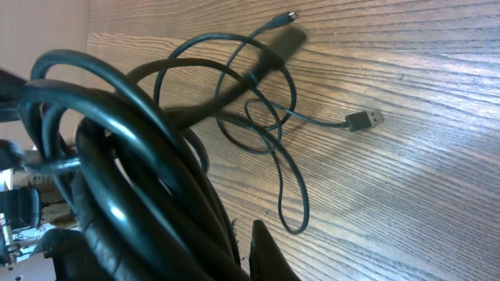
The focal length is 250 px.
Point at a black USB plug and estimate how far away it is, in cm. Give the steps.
Pixel: (363, 120)
Edge pixels: (349, 123), (381, 116)
Span in the image = sqrt((381 - 349)**2 + (123 - 116)**2) = 33 px
True span ~ 2.9 cm
Distance from the camera = focal length * true span / span in the image = 250 * 2.9 / 33 = 22.0 cm
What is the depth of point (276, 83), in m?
0.302
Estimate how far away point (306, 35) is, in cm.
27.6
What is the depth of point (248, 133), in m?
0.332
